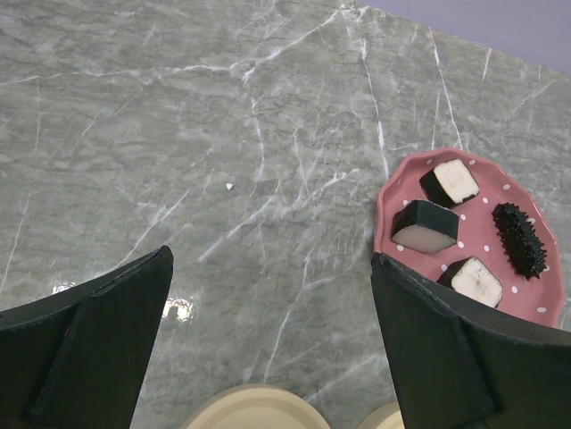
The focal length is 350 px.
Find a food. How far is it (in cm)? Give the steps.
Pixel: (425, 227)
Endpoints: (394, 216), (457, 237)
Size in the image = sqrt((457 - 394)^2 + (237 - 216)^2) = 66 px
True size ≈ 5.0 cm
Depth = focal length * true size / size in the image = 350 * 5.0 / 66 = 26.5 cm
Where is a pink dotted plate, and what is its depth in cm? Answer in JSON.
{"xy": [536, 299], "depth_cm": 31.9}
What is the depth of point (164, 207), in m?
0.268
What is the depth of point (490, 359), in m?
0.062
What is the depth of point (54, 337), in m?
0.076
